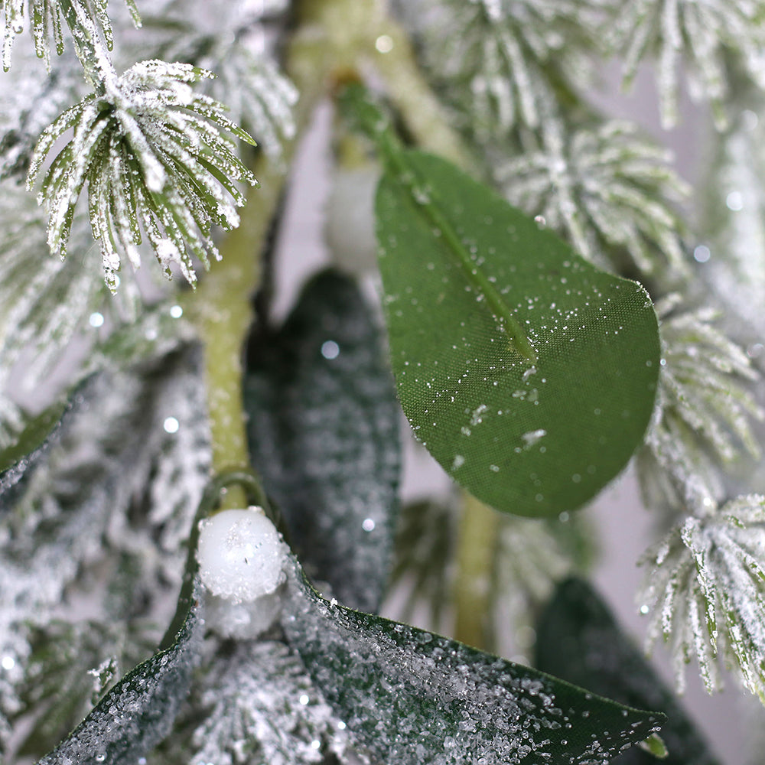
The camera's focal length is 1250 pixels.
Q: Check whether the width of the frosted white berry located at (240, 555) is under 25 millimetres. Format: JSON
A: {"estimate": true}
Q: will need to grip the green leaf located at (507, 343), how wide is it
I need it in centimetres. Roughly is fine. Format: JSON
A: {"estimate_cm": 3}
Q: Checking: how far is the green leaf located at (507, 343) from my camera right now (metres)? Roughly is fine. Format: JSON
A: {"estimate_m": 0.14}
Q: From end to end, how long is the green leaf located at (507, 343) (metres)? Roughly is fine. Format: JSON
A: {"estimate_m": 0.05}
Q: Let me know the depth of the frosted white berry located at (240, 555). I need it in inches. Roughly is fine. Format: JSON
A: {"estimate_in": 6}
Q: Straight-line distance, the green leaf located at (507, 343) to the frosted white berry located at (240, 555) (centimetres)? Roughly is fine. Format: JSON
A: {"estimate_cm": 4}
